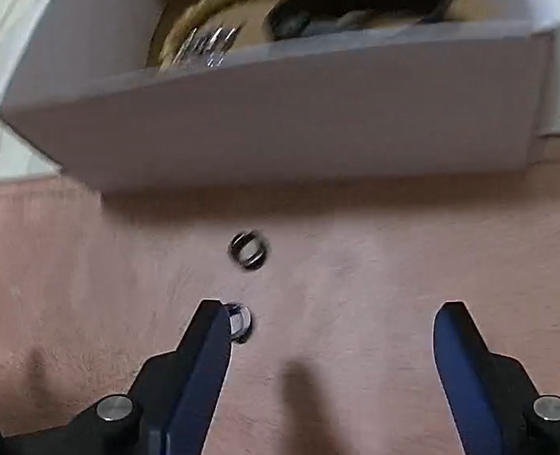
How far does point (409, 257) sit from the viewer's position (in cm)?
15.5

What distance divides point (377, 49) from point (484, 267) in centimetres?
7.8

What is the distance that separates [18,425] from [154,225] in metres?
0.108

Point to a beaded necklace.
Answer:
(224, 5)

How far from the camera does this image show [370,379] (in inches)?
5.67

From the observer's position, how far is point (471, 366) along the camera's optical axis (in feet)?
0.290

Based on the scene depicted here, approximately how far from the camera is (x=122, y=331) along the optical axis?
7.04 inches

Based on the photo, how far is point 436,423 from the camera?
5.20 inches

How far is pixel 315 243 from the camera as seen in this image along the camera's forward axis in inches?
6.59

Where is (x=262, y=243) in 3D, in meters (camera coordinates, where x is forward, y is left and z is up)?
(0.174, 0.006, -0.006)

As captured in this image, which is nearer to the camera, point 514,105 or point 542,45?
point 542,45

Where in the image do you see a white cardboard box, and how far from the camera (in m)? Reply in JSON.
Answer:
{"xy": [287, 117], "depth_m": 0.138}

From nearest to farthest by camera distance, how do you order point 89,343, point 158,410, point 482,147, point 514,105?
point 158,410 → point 514,105 → point 482,147 → point 89,343

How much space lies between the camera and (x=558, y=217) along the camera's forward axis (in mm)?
142

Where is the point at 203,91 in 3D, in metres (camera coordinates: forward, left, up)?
(0.130, 0.021, 0.037)

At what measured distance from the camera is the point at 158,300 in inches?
7.04

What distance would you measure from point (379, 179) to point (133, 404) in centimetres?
11.6

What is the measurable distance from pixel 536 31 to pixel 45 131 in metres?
0.155

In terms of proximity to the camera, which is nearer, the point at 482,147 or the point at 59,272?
the point at 482,147
